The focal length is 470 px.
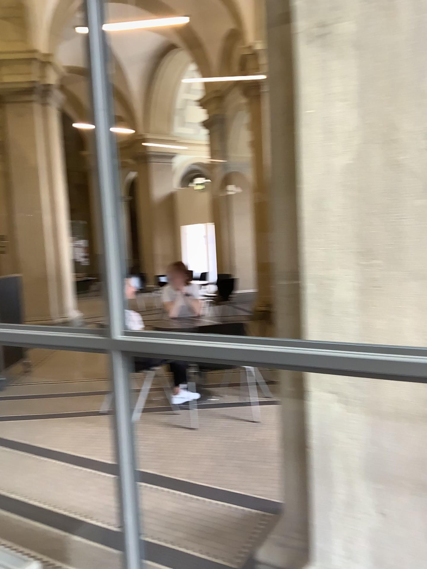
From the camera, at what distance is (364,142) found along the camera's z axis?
4.86ft

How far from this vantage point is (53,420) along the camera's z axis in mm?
4055

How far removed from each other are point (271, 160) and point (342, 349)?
0.92 meters

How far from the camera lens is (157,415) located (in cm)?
396

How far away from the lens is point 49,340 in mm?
1645

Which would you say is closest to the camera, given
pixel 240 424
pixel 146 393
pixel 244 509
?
pixel 244 509

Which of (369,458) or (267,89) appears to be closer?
(369,458)

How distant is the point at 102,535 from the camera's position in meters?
2.38

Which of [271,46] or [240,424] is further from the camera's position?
[240,424]

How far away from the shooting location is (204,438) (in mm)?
3516

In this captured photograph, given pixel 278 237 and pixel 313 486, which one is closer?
pixel 313 486

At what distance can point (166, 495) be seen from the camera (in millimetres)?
2723

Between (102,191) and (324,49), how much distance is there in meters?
0.84

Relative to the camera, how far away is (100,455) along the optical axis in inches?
132

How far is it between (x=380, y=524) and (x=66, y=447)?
254 centimetres

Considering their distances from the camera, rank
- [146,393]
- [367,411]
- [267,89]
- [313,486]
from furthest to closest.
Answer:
[146,393] > [267,89] > [313,486] > [367,411]

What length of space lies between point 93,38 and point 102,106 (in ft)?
0.67

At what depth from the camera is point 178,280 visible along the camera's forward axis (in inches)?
195

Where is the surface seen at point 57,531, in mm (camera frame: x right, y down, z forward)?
(-815, 1293, 2459)

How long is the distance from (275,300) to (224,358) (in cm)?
62

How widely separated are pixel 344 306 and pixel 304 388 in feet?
1.15

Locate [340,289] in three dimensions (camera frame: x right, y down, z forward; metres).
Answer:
(0.42, 0.02, 1.57)

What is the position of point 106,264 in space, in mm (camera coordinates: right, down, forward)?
(-339, -58, 1488)
